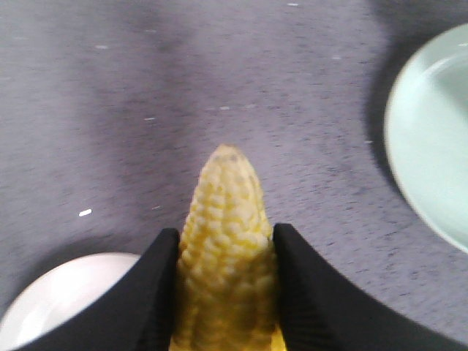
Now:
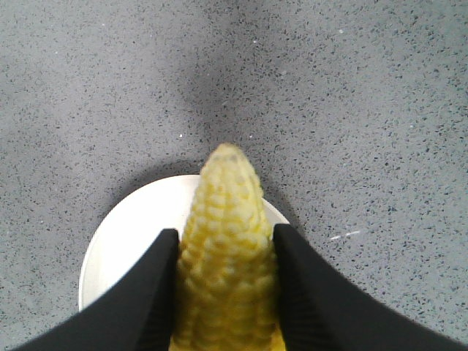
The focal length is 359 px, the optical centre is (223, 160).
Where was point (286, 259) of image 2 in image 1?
on the gripper
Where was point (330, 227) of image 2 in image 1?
hidden
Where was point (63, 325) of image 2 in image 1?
on the gripper
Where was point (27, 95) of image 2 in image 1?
out of view
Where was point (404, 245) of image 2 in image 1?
hidden
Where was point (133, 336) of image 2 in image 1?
on the gripper
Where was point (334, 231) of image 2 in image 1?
hidden
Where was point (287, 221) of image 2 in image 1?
hidden
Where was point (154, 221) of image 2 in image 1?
[57, 302]
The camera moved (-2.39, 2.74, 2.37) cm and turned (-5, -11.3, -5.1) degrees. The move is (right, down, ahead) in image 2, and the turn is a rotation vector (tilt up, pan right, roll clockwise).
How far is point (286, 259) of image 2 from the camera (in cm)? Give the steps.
In image 1: it moves with the camera, so can't triangulate
Depth ~ 9.4 cm
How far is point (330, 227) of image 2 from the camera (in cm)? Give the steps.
In image 1: hidden, so can't triangulate
Depth ~ 27.1 cm
